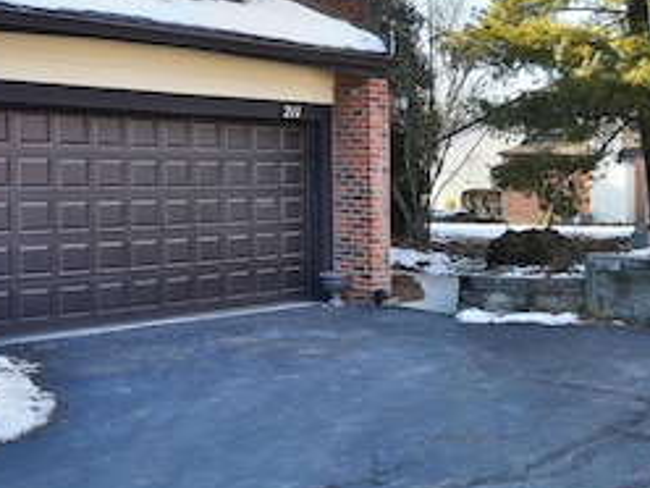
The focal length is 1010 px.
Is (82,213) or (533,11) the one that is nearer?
(82,213)

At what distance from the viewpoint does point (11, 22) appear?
8.94 metres

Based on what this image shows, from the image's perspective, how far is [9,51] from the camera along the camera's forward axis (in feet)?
31.0

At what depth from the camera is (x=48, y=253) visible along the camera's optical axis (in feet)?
32.9

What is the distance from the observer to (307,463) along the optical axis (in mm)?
5665

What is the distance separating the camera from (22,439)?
647cm

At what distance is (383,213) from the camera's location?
1172cm

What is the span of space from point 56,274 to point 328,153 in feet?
11.2

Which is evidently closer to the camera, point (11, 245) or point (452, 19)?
point (11, 245)

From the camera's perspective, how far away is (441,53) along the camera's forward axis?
50.5 feet

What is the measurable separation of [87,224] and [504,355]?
14.1ft

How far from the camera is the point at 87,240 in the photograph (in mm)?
10270

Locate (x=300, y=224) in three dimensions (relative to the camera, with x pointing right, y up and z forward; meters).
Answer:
(-0.27, 0.24, 12.04)

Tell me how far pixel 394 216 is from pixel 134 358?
7.87 meters

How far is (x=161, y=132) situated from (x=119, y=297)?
169 centimetres

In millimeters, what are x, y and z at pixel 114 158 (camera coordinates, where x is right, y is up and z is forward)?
(-2025, 859, 10395)

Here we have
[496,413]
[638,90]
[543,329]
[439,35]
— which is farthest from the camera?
[439,35]

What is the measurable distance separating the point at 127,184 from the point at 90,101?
0.96 metres

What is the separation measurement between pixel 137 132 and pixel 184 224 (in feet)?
3.56

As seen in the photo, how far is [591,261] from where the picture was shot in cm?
1005

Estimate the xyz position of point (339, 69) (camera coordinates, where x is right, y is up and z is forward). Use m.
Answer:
(0.16, 2.01, 11.69)

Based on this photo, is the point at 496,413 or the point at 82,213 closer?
the point at 496,413

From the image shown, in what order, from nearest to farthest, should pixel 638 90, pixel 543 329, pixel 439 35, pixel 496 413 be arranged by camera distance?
1. pixel 496 413
2. pixel 543 329
3. pixel 638 90
4. pixel 439 35
